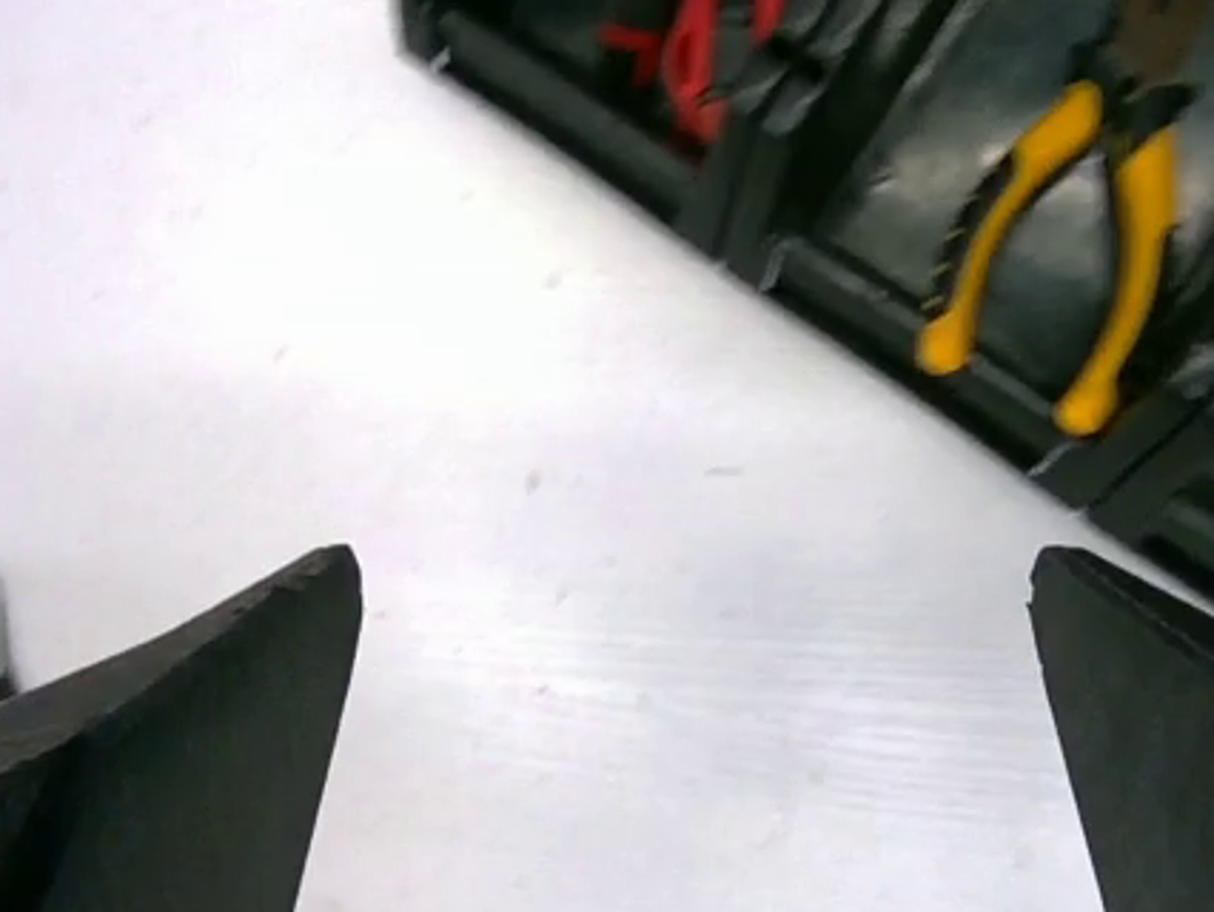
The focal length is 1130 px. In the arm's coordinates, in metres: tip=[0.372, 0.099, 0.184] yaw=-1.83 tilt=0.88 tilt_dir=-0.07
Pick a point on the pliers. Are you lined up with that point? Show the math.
Pliers: at (1121, 106)
Where the gripper would land if lowered straight down: (846, 484)
Error right in the image ≈ 0.076 m
Error up in the image ≈ 0.100 m
Image right, in the arm's axes = (cos(yaw), sin(yaw)) = (cos(-1.83), sin(-1.83)) = (-0.256, -0.967)
Image up, in the arm's axes = (-sin(yaw), cos(yaw)) = (0.967, -0.256)
Move = error right · image right + error up · image up = 0.076 · (-0.256, -0.967) + 0.100 · (0.967, -0.256) = (0.077, -0.099) m
Goal = tip + move = (0.372, 0.099) + (0.077, -0.099) = (0.449, 0.000) m
Distance to move = √(0.077² + (-0.099)²) = 0.125 m
Lined up (within 0.02 m)? 0.125 ≥ 0.02, so no
